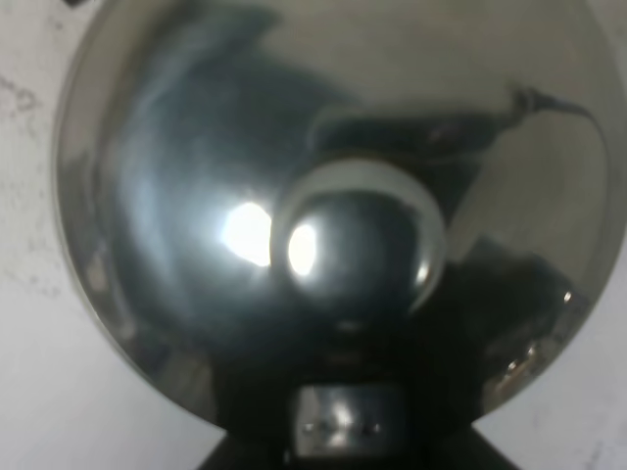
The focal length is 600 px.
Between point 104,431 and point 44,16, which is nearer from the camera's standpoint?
point 44,16

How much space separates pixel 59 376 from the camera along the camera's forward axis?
0.205 metres

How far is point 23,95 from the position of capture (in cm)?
18.1

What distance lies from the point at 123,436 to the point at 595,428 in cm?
16.9

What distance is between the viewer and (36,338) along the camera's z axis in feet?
0.662

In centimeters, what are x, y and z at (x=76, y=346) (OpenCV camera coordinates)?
(-8.0, 3.7, 20.3)

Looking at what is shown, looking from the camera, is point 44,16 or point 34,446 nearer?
point 44,16

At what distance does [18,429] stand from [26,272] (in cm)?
5.8

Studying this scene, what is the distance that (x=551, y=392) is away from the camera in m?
0.215

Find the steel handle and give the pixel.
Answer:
[343,420]

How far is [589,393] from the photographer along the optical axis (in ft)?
0.707

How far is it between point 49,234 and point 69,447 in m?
0.078

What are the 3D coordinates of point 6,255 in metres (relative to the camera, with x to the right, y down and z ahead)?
(-0.100, 0.006, 0.194)

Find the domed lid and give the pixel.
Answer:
(197, 196)

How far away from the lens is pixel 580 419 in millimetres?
218

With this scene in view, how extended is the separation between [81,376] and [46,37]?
0.361 ft

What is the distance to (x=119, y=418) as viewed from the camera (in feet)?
0.689

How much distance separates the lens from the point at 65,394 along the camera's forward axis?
0.207m
